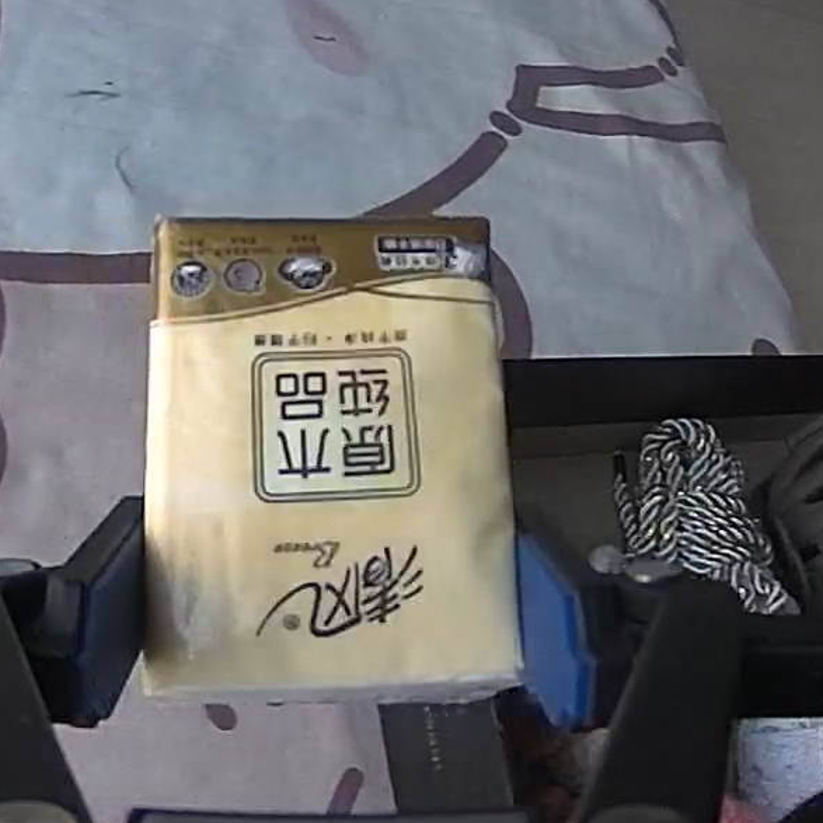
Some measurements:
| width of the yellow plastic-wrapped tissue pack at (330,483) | 0.049 m |
